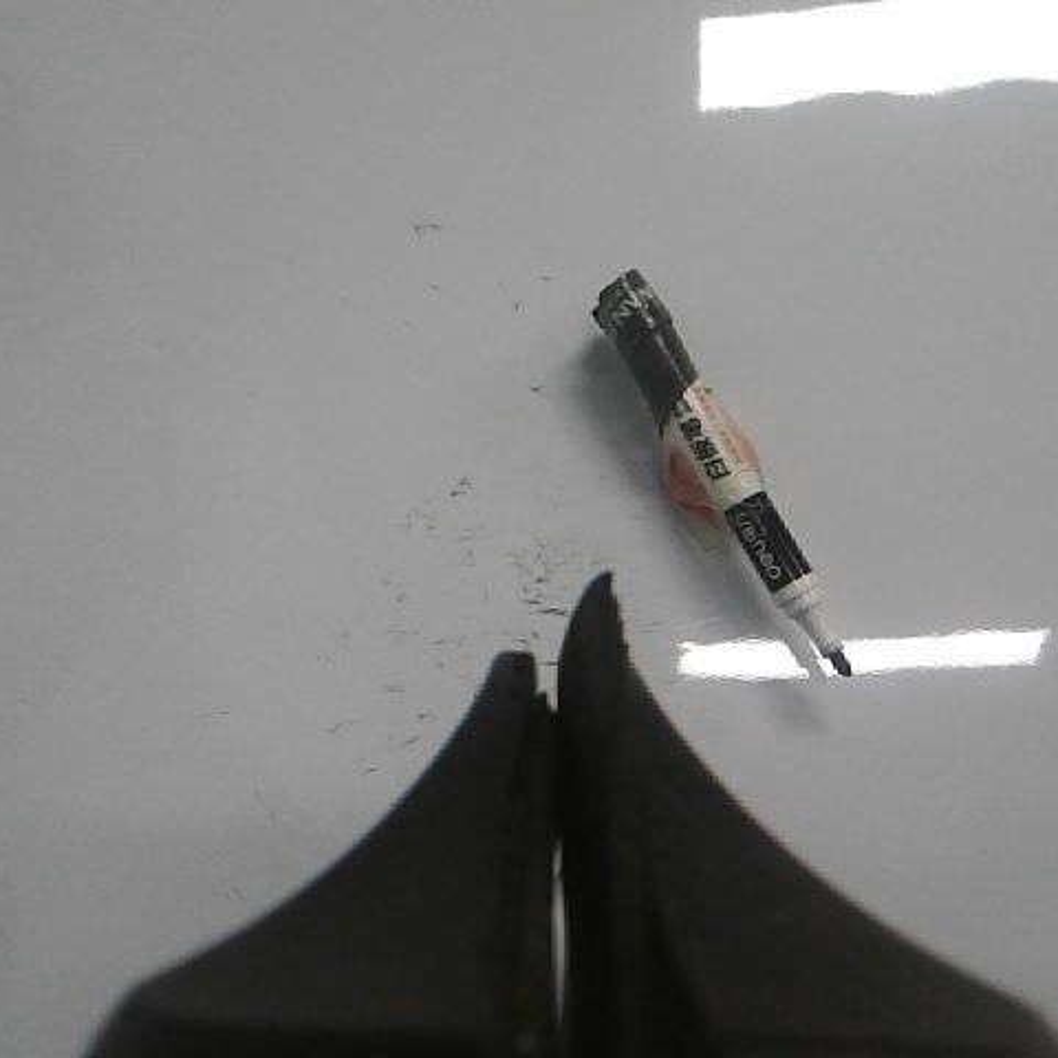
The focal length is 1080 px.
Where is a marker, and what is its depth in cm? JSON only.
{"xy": [699, 430], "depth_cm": 32.5}
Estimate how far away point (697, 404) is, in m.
0.33
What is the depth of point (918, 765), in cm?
32.6
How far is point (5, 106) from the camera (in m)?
0.38
